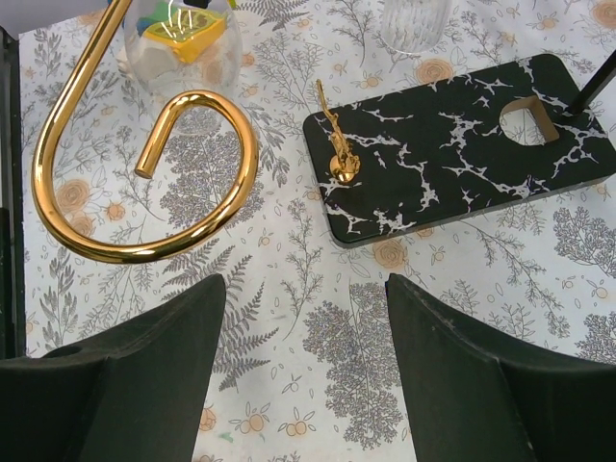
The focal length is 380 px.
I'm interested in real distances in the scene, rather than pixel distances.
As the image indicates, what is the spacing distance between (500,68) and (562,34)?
0.100m

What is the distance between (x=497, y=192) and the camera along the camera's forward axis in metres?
0.331

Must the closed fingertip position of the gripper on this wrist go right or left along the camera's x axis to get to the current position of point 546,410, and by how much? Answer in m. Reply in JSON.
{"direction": "right", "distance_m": 0.035}

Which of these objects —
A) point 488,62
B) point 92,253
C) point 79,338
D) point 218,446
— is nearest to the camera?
point 92,253

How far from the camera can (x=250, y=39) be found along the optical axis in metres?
0.439

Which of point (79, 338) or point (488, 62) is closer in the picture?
point (79, 338)

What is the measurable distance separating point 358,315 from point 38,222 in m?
0.339

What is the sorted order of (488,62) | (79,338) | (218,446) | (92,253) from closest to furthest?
1. (92,253)
2. (218,446)
3. (79,338)
4. (488,62)

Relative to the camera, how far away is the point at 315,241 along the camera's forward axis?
13.91 inches

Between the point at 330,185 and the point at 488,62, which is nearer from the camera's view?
the point at 330,185

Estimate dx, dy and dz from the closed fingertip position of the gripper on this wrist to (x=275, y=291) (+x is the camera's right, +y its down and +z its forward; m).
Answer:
(-0.028, 0.031, 0.193)

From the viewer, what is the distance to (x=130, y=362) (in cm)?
7.2

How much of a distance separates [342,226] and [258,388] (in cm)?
15.5

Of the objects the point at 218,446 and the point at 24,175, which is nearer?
the point at 218,446

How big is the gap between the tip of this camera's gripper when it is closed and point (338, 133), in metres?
0.176

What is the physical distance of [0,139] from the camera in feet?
1.430

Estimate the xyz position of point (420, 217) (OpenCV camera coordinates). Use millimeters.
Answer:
(98, -16, 331)

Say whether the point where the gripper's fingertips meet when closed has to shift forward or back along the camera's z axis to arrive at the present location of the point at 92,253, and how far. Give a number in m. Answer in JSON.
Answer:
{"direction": "back", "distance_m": 0.062}

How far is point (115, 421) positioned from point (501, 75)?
41.9 centimetres

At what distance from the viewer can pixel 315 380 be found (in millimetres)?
315

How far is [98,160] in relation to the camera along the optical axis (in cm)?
40.6

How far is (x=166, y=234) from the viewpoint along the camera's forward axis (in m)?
0.370

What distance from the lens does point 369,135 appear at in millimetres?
359

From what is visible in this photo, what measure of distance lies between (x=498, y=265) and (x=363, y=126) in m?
0.176

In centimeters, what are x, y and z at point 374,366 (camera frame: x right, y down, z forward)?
(5.5, 10.9, 31.4)

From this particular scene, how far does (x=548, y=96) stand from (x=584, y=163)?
0.073m

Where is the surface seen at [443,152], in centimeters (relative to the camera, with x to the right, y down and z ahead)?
(12.4, -7.6, 34.7)
